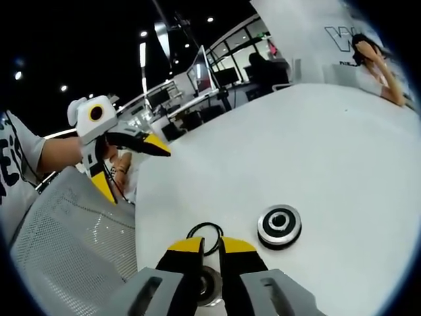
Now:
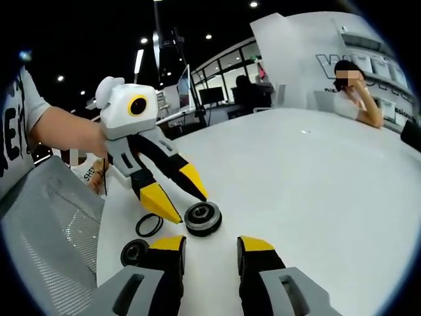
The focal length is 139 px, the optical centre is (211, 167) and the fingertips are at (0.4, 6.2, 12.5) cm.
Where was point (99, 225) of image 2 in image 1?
[134, 230]
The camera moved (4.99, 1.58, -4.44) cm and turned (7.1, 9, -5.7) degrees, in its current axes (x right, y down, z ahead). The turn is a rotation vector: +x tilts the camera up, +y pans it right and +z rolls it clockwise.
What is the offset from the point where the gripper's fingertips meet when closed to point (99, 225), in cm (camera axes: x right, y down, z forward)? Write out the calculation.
Same point in image 1: (134, 230)
Lens distortion: too large to triangulate
Depth by eye ≈ 20.0 cm
Right of the camera ≈ -23.2 cm
Down from the camera ≈ 11.9 cm
From the fingertips = (right, down, depth) - fingertips = (-23.2, 11.9, 20.0) - (0.4, 6.2, 12.5) = (-23.6, 5.7, 7.5) cm
Would the fingertips close on that exact spot? no
